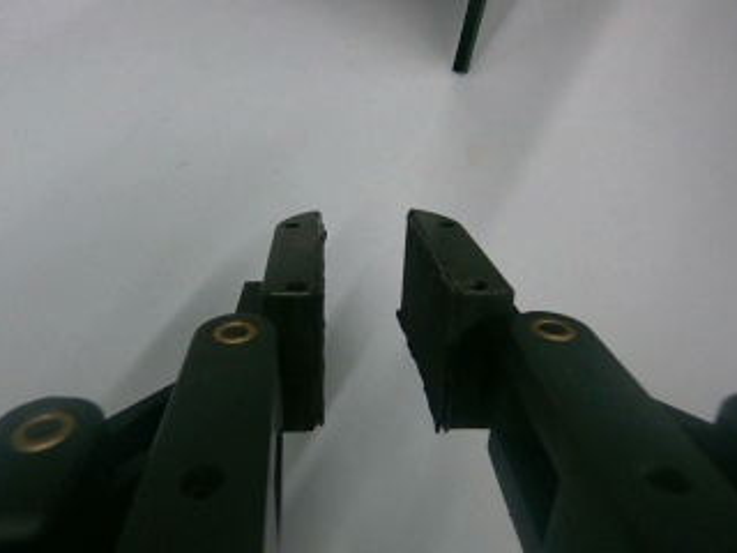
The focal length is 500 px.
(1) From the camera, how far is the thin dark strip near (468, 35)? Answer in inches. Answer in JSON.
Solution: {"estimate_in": 6.8}
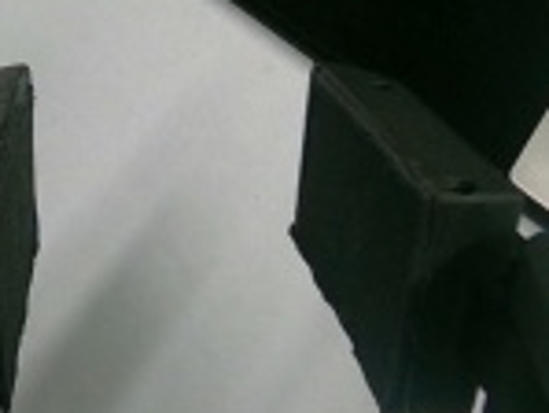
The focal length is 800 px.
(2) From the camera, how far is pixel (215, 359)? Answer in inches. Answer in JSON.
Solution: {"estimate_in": 5.4}
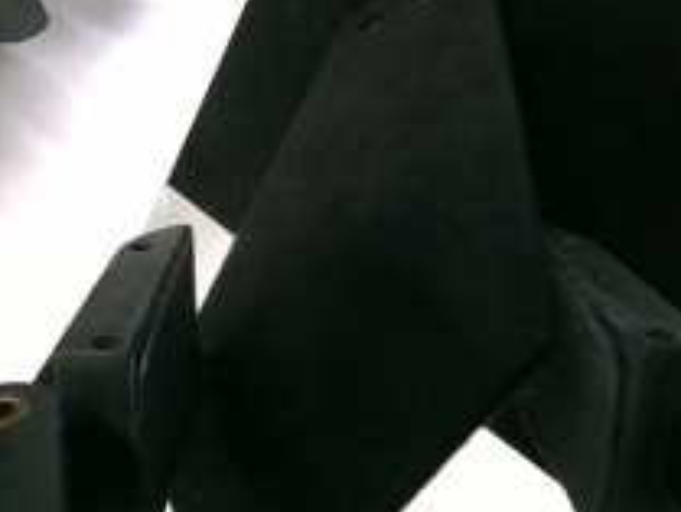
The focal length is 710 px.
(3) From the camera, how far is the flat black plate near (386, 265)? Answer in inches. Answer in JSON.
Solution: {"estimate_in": 3.5}
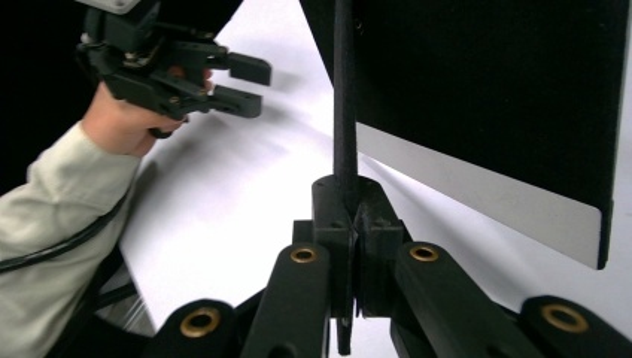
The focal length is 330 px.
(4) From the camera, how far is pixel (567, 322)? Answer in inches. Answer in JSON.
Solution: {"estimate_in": 2.2}
